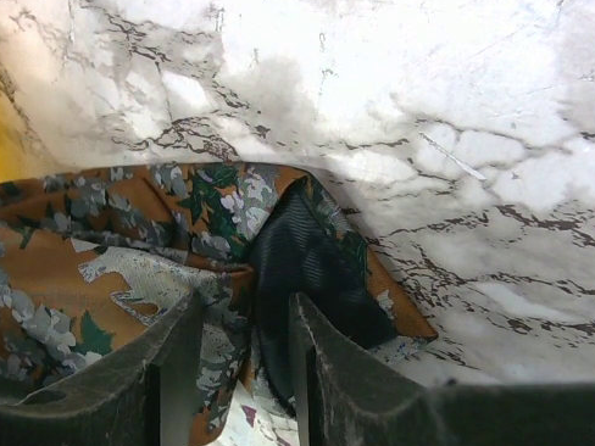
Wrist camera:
Prompt: What's the spatial distance between the spot at (109,256) and the spot at (82,352), in millimeters?
Response: 32

Prompt: Estimate the distance from the camera to the spot at (82,352). (Unit: millimeters)
Response: 144

Prompt: The spot at (570,276) nearer to the lens than the spot at (109,256)? (yes/no)
Response: Yes

Prompt: Tell me how far into the scene the spot at (33,328) sits, measured from the camera. (Unit: millimeters)
Response: 147

